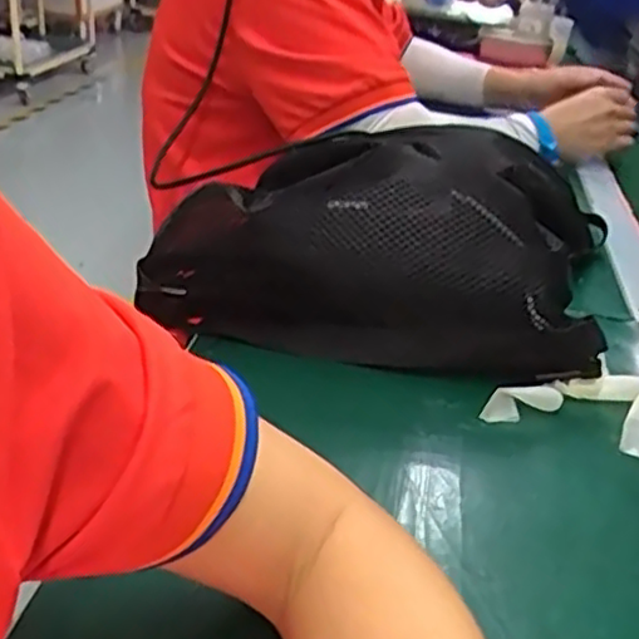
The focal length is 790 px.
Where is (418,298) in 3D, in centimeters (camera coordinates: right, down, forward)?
(5.9, -1.3, 46.9)

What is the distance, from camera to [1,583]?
0.206m

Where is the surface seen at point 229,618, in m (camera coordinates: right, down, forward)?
(-0.037, 0.122, 0.316)

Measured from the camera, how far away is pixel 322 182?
518 mm

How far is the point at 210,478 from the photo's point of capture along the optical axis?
24.4 centimetres

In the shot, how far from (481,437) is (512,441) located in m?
0.019

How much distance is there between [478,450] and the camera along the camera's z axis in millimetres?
440

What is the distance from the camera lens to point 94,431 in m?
0.222

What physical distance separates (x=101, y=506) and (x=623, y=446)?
1.049ft

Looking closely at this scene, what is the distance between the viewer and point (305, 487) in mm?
282

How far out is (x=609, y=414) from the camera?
1.555 feet

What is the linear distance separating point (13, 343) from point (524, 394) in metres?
0.336

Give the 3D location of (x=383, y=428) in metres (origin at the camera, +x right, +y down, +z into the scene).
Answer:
(0.037, 0.063, 0.452)

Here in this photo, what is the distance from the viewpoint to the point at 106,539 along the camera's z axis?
0.233 metres

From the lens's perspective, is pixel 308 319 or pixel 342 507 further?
pixel 308 319

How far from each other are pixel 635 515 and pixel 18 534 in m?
0.309

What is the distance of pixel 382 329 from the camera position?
48.1 centimetres

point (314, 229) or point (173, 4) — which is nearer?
point (314, 229)

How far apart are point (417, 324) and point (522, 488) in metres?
0.114

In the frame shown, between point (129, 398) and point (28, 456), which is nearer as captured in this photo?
point (28, 456)

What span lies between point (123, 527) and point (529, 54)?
4.952 feet

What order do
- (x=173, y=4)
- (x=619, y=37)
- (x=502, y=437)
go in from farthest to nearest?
1. (x=619, y=37)
2. (x=173, y=4)
3. (x=502, y=437)

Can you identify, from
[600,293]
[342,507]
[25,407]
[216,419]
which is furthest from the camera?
[600,293]
